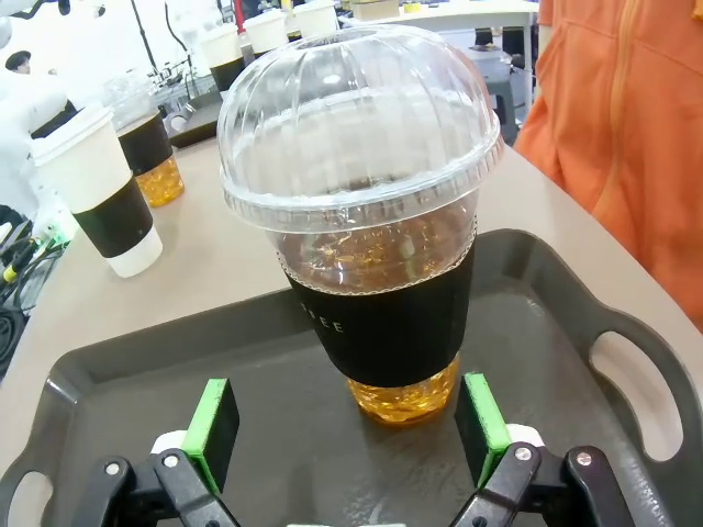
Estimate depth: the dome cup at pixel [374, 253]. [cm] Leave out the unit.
10.9
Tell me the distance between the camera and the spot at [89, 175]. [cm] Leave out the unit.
29.0
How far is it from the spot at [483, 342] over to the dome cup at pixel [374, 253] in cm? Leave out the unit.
15.1
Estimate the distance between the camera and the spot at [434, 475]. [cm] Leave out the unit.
17.8
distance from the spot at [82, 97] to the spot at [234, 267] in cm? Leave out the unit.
270.9
